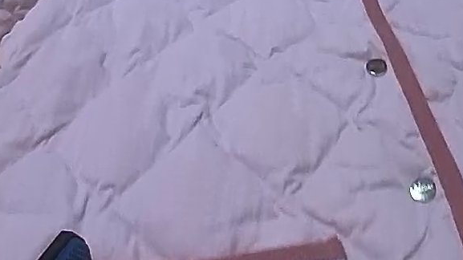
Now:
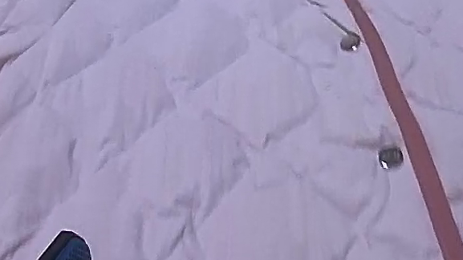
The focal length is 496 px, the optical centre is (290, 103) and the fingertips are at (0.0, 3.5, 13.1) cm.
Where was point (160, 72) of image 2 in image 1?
[180, 3]
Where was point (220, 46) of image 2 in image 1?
out of view
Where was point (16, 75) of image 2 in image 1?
[52, 4]
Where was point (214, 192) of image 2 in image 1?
[228, 87]
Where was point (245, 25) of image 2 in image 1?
out of view
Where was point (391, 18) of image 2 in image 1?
out of view
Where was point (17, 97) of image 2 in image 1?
[54, 20]
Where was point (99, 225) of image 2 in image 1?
[130, 111]
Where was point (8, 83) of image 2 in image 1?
[45, 10]
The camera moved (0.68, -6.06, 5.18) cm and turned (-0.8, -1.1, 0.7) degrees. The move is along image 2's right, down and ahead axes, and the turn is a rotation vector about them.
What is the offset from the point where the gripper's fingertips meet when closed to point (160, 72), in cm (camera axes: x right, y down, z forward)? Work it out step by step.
Match in image 1: (180, 3)
Lens distortion: small
Corrected for the turn = (180, 3) rotated by (0.8, 1.1, -0.7) degrees = (188, -3)
Disparity in y = -3 - 72 = -75 px
Pixels from centre = -3 - 103 = -106 px
Depth = (focal length * move down - pixels from centre * move ahead) / disparity = (496 * (-6.06) - (-106) * 5.18) / (-75) = (-3005.76 - (-549.08)) / (-75) = -2456.68 / (-75) = 32.8 cm
Right of the camera ~ -8.8 cm
Down from the camera ~ -2.1 cm
Offset = (right, down, depth) - fingertips = (-8.8, -2.1, 32.8) - (0.0, 3.5, 13.1) = (-8.8, -5.6, 19.7) cm
Between the fingers? no
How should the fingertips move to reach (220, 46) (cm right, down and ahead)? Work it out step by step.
Match in image 1: out of view, so can't triangulate
Depth ~ 33.8 cm
Right of the camera = (x - centre x) * depth / focal length = (220 - 290) * 33.8 / 496 = -4.8 cm
Down from the camera = (y - centre y) * depth / focal length = (46 - 103) * 33.8 / 496 = -3.9 cm
Offset = (right, down, depth) - fingertips = (-4.8, -3.9, 33.8) - (0.0, 3.5, 13.1) = (-4.8, -7.4, 20.7) cm
Between the fingers? no
